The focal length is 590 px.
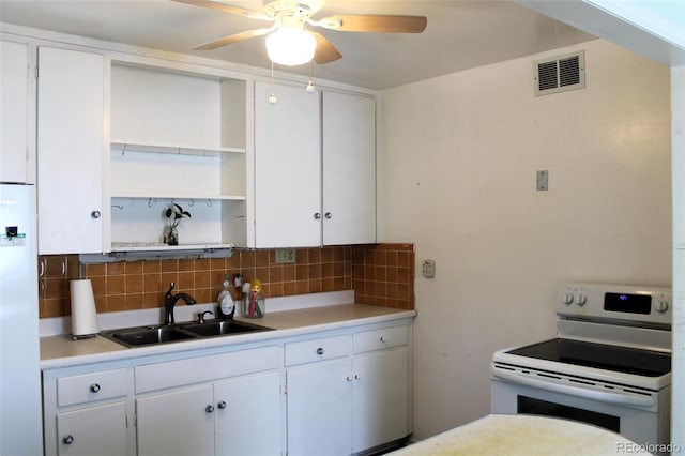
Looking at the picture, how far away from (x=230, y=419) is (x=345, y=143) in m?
1.71

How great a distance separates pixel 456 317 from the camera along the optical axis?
336 cm

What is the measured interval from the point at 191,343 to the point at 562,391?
1.58 metres

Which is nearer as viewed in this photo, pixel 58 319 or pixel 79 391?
pixel 79 391

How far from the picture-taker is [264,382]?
2.93m

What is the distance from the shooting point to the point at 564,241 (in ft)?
9.43

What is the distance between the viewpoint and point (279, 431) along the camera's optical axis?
2986mm

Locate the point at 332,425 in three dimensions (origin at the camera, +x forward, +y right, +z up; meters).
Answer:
(3.21, -0.05, -1.07)

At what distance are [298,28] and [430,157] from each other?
1.62 meters

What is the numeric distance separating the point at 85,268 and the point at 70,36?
1.10 m

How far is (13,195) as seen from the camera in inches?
84.6

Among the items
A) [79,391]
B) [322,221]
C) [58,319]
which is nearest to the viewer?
[79,391]

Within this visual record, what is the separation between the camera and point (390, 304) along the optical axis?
374 centimetres

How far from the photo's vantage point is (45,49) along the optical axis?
2574 millimetres

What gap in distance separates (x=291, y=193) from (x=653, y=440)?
6.92 feet

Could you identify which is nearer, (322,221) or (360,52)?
(360,52)

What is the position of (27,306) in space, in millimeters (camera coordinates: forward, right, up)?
(2172, -1153, -288)

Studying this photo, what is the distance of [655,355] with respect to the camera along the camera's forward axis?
245cm

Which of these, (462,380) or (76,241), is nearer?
(76,241)

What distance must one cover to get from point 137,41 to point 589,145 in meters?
2.16

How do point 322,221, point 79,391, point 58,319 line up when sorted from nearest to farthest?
point 79,391
point 58,319
point 322,221

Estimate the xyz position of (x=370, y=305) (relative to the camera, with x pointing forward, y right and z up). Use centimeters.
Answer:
(386, 18, -51)

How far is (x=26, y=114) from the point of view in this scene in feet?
8.28
